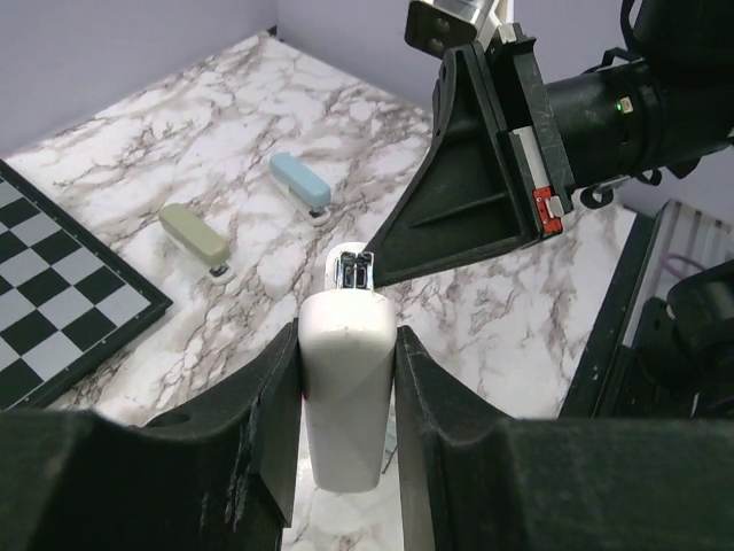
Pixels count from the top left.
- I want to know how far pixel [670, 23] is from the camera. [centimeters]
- Pixel [670, 23] sits about 18.9 cm away.
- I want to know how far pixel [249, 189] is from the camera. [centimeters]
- Pixel [249, 189] sits about 57.3 cm away.
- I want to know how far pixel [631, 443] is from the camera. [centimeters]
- Pixel [631, 443] sits about 3.4 cm away.
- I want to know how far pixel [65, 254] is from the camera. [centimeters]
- Pixel [65, 254] sits about 45.7 cm away.
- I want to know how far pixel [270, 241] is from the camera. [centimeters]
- Pixel [270, 241] sits about 52.8 cm away.
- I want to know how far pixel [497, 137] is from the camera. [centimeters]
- Pixel [497, 137] sits about 20.5 cm away.
